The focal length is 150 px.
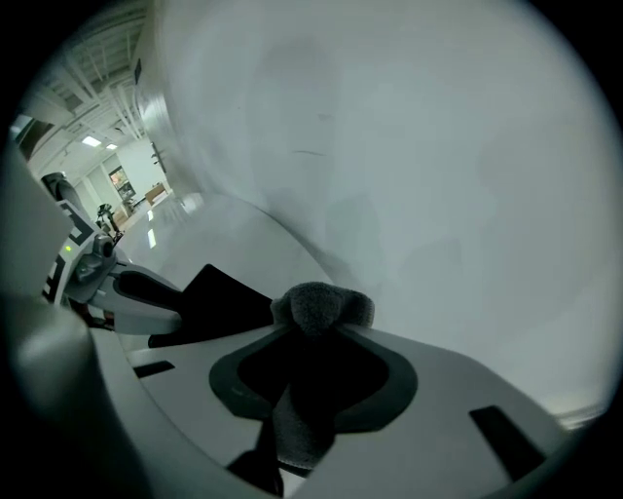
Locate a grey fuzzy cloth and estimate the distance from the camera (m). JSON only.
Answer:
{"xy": [321, 307], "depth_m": 0.097}

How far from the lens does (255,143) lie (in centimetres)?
24.5

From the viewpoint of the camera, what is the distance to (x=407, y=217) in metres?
0.164

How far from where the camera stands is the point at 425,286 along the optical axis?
19.7cm

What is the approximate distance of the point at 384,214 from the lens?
183 millimetres

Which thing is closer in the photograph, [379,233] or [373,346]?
[373,346]

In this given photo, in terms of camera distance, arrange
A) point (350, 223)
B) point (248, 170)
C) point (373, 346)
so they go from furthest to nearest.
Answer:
1. point (248, 170)
2. point (350, 223)
3. point (373, 346)

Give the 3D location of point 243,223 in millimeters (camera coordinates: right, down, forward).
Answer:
(-181, -67, 361)

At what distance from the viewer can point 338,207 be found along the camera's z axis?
22.5 cm

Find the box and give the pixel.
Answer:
(219, 297)

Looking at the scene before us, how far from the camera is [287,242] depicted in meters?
0.309

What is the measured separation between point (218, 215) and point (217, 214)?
0.033 ft

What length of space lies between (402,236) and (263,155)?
28.7cm

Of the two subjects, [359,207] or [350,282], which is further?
[350,282]

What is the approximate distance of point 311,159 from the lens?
0.657ft

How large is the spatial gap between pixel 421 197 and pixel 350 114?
0.123 meters

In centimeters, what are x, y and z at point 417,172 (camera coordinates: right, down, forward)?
(11.1, -8.1, 12.7)

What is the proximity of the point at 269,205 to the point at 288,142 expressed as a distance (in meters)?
0.171

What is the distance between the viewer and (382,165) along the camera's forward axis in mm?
147
